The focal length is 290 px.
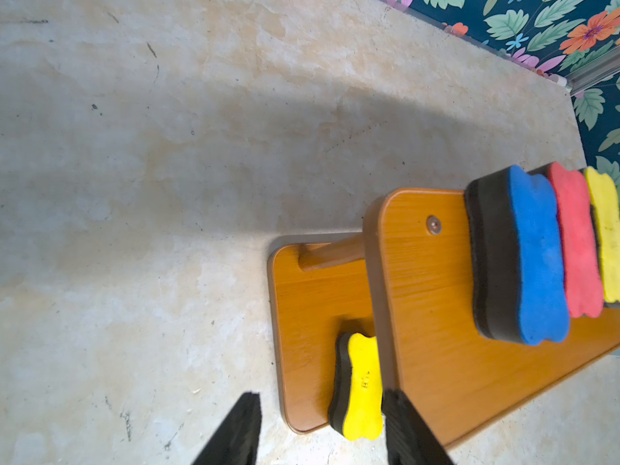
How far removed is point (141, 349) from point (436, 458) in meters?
0.19

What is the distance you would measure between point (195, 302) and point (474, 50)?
0.51 meters

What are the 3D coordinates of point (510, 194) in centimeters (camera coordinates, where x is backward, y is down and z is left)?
(-11.5, -1.5, -8.3)

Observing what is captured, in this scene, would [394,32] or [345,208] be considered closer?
[345,208]

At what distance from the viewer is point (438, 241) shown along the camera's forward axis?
12.2cm

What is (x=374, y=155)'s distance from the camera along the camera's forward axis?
1.029 feet

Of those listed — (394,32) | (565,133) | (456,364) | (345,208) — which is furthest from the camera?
(565,133)

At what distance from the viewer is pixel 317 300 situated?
0.798ft

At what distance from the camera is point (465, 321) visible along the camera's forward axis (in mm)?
120

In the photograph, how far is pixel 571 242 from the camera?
12.8 centimetres

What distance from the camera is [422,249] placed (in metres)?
0.12

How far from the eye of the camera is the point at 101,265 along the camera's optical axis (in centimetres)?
19.6

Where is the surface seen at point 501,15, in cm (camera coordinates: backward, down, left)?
(-44.0, -31.5, -29.7)

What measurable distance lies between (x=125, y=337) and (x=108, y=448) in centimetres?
6.0

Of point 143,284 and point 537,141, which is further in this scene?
point 537,141

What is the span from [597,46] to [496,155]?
1.151 ft

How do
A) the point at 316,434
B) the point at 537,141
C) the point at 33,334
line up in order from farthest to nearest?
the point at 537,141, the point at 316,434, the point at 33,334

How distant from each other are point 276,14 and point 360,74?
0.10m

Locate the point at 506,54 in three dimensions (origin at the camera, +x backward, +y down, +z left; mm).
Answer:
(-518, -305, -361)

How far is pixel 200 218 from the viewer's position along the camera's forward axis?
0.742 ft

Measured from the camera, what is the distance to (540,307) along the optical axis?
110mm

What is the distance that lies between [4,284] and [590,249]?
12.53 inches

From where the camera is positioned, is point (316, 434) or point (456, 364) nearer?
point (456, 364)
